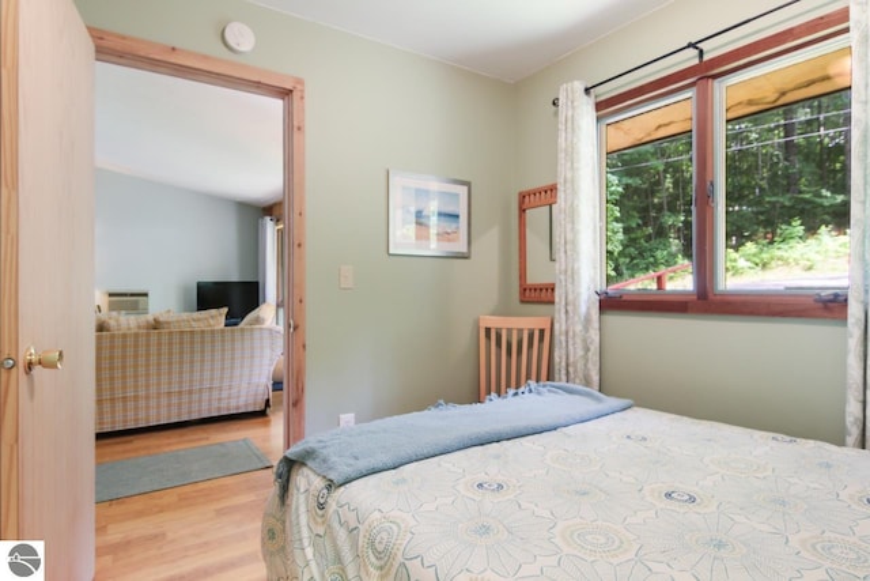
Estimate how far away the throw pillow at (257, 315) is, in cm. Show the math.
Edge pixels: (239, 323), (275, 322)
Physical size ≈ 34.2 cm
Size in the image = √((275 - 239)² + (323 - 322)²) = 36 px
Focal length ≈ 470 px
Depth = focal length · physical size / size in the image = 470 · 34.2 / 36 = 446.5 cm
